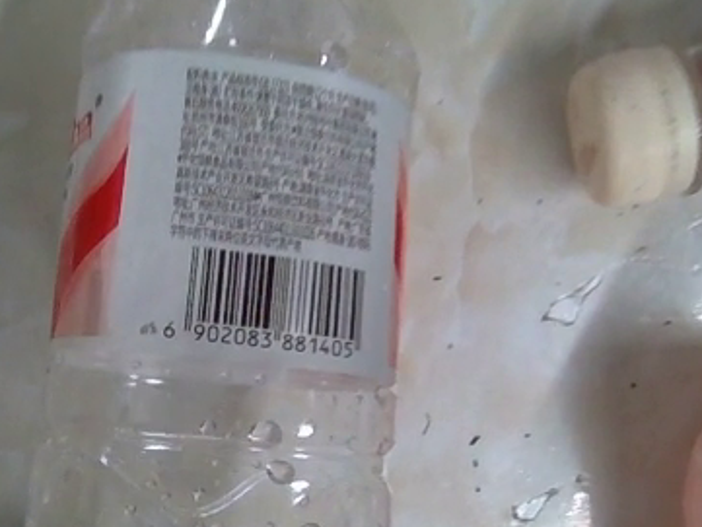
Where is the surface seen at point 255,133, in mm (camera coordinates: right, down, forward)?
(-15, -20, 120)

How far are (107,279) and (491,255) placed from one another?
4.17 inches

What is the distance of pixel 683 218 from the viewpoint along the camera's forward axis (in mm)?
196

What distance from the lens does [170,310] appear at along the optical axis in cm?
11.3

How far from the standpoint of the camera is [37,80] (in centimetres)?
18.1

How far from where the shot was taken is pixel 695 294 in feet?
0.647

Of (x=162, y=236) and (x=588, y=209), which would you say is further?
(x=588, y=209)

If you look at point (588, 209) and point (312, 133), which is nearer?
point (312, 133)

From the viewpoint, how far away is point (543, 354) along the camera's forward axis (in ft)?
0.642

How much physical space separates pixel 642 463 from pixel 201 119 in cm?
14.6

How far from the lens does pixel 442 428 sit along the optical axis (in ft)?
0.639

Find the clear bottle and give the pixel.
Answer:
(234, 333)

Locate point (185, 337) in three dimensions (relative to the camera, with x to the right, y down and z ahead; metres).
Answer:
(-0.025, 0.011, 0.112)

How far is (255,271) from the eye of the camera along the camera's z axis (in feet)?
0.380

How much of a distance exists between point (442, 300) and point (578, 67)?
2.49 inches

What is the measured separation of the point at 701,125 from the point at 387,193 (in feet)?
0.238

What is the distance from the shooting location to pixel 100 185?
0.118 m

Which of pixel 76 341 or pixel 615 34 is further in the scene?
pixel 615 34
